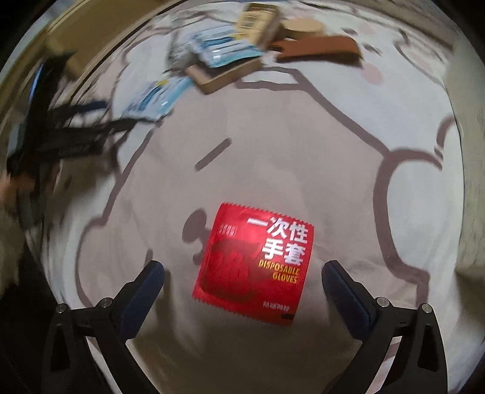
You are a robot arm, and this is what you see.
What's the red disposable-glove packet at pixel (x=256, y=256)'s width? No need to be exact. Reply in plain English.
It's about 6 cm across.
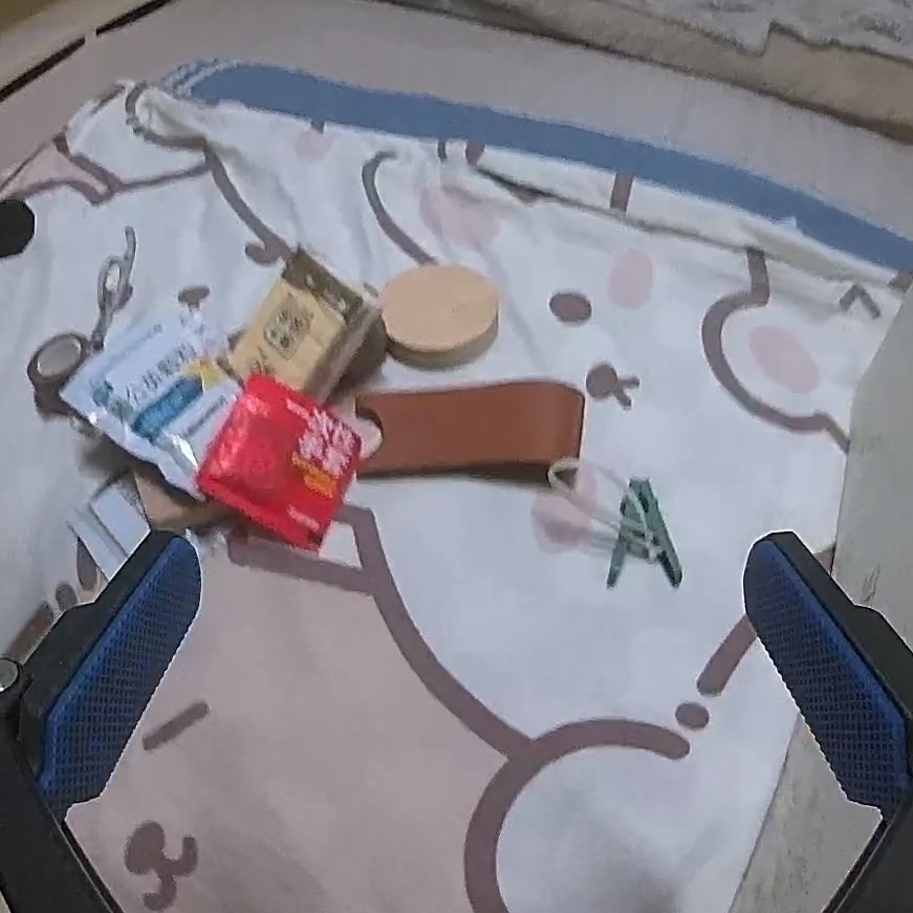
What's the red packet at pixel (x=280, y=460)'s width? No need to be exact. Reply in plain English.
It's about 6 cm across.
